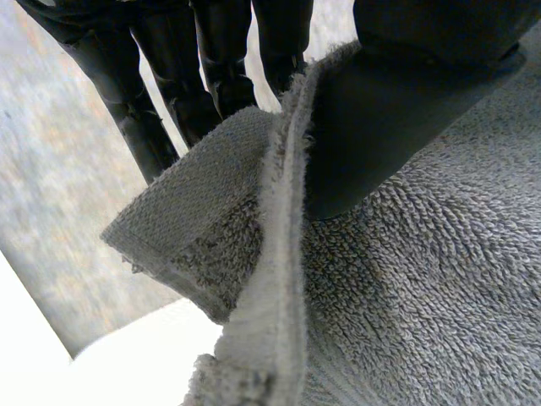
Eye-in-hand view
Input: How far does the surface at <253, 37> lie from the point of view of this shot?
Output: Close to 68.7 centimeters.
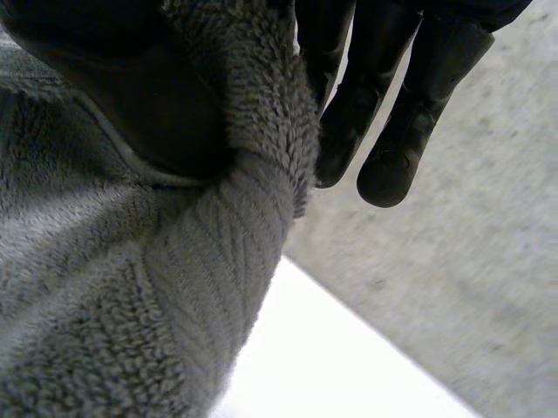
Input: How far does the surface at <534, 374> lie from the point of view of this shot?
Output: Close to 51.3 centimeters.
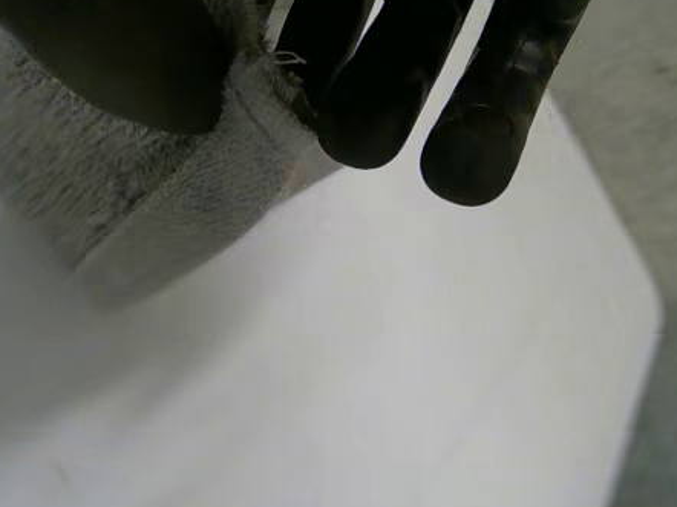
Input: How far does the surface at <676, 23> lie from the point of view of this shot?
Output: Close to 61.4 centimeters.
